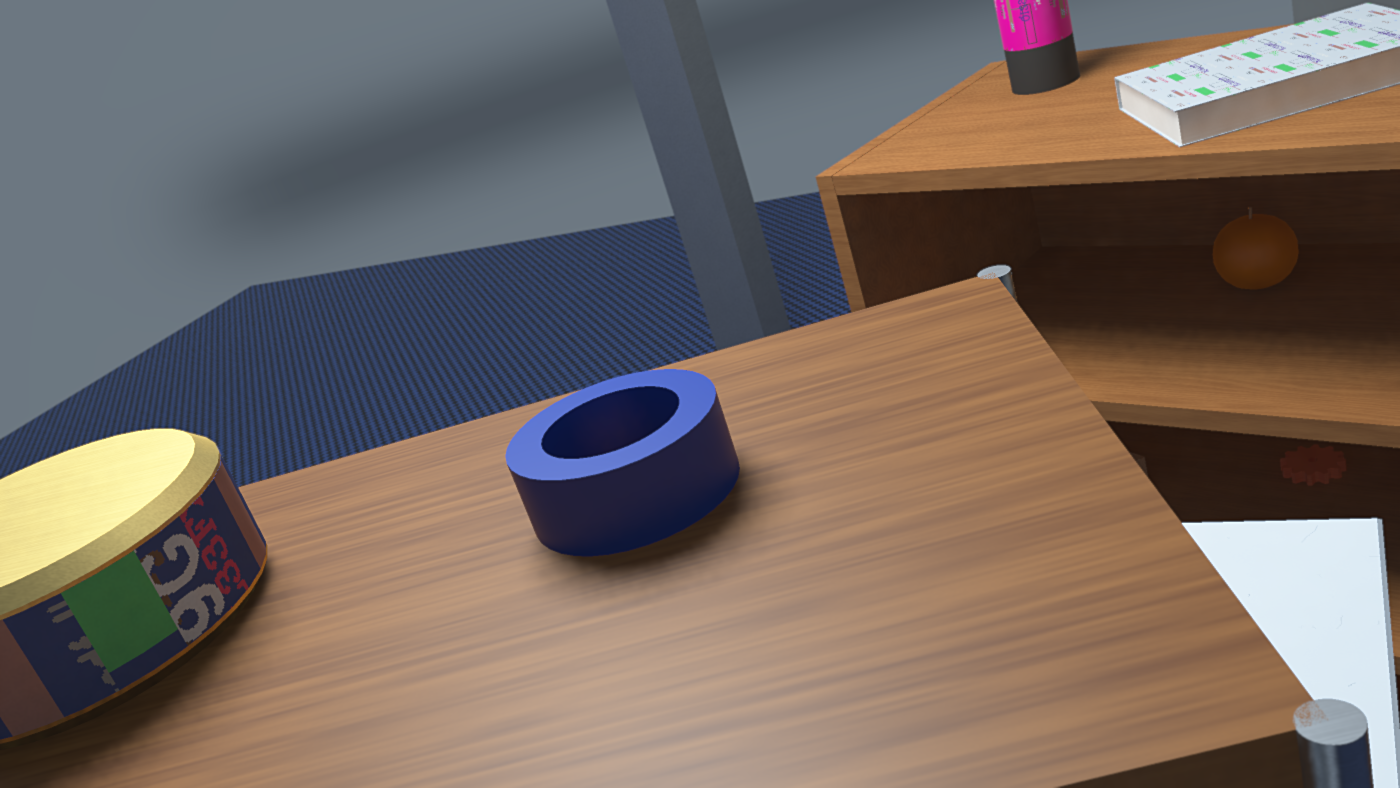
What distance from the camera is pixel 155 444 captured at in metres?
0.299

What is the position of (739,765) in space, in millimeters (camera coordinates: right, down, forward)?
(6, 57, 189)

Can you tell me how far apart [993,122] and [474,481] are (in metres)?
0.834

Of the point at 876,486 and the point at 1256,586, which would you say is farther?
the point at 1256,586

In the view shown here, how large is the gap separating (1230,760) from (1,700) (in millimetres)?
229

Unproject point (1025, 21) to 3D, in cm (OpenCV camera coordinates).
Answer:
(27.9, -32.0, 106.1)

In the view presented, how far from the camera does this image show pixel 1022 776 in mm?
170

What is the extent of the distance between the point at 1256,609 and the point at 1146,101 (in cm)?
48.0

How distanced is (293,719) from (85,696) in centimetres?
5.1

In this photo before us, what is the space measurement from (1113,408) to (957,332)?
71.9 cm

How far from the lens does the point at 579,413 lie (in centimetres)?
28.6

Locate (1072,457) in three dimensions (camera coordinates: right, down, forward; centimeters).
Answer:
(7.2, 1.2, 23.9)

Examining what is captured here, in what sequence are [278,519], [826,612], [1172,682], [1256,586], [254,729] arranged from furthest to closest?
1. [1256,586]
2. [278,519]
3. [254,729]
4. [826,612]
5. [1172,682]

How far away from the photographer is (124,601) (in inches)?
10.06

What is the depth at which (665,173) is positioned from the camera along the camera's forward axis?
9.179 ft

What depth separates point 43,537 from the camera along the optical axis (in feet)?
0.867

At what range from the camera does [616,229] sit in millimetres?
5053

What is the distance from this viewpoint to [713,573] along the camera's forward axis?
9.44 inches

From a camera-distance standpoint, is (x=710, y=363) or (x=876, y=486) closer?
(x=876, y=486)

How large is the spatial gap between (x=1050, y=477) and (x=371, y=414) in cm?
385.4

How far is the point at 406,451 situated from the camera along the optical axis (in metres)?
0.343

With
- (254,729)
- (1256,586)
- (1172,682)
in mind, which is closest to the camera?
(1172,682)
